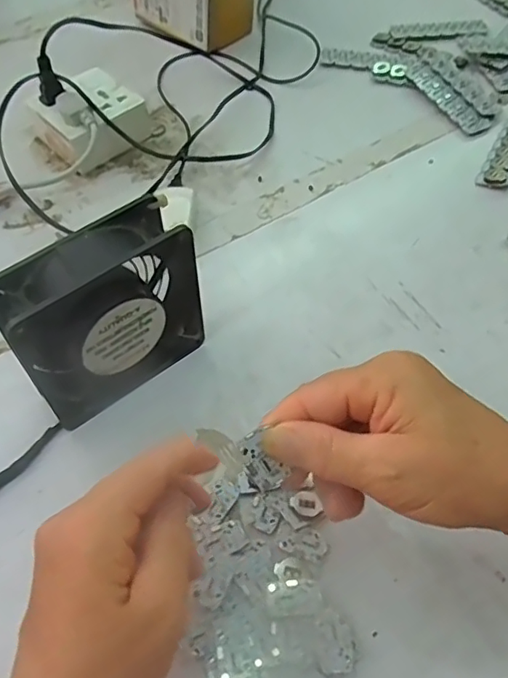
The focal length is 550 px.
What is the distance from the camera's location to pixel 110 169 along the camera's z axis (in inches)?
20.88

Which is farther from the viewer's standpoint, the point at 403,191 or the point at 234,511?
the point at 403,191

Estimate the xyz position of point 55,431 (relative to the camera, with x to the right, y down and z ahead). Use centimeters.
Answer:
(-13.6, 6.3, 36.6)

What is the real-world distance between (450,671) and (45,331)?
0.940 ft

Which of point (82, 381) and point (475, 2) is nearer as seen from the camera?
point (82, 381)

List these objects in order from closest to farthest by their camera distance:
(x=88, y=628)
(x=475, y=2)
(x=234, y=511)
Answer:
(x=88, y=628) → (x=234, y=511) → (x=475, y=2)

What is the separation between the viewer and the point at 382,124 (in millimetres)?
565

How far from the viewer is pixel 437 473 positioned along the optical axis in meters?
0.220

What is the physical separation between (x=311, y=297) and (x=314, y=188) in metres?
0.129

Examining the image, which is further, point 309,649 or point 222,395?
point 222,395

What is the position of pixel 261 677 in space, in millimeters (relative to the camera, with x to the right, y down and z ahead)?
(4, 177, 281)

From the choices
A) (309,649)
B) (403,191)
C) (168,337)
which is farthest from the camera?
(403,191)

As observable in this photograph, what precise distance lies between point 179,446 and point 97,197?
1.118ft

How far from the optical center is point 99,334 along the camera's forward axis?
0.324 metres

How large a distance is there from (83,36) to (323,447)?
1.766 feet

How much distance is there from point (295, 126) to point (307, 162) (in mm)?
57

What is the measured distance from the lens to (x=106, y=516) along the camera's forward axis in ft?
0.703

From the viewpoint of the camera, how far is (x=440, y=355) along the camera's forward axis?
0.409 m

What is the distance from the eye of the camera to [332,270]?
0.456m

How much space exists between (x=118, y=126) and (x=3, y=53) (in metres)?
0.254

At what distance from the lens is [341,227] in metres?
0.486

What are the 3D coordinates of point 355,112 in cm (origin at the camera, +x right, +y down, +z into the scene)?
(10.1, -22.9, 57.9)

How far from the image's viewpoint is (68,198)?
1.662 ft
